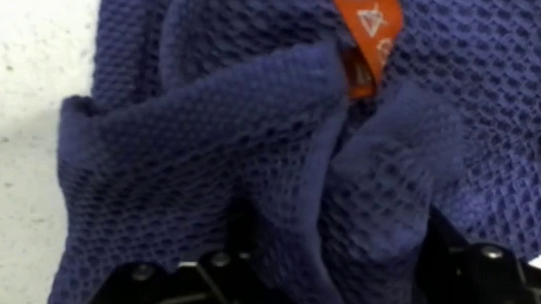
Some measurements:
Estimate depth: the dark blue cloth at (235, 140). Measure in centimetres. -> Estimated at 13.5cm.
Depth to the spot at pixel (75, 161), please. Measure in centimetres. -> Looks like 13.5cm.
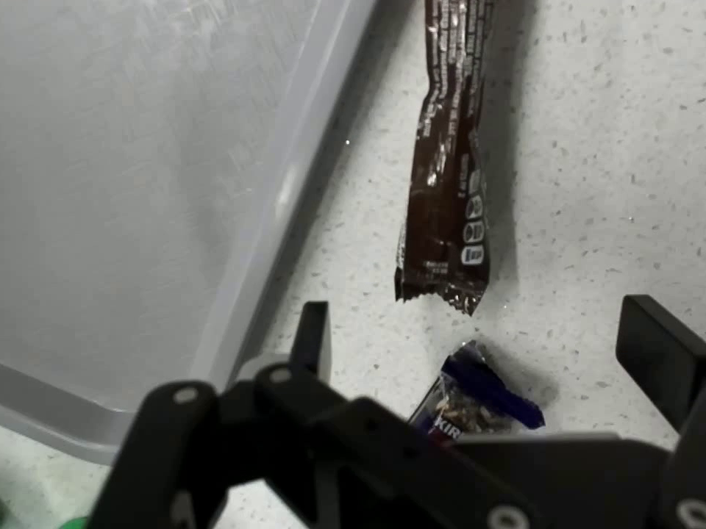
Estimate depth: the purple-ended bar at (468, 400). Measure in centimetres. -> Estimated at 21.7cm.
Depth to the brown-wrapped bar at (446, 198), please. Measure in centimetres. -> Looks like 17.8cm.
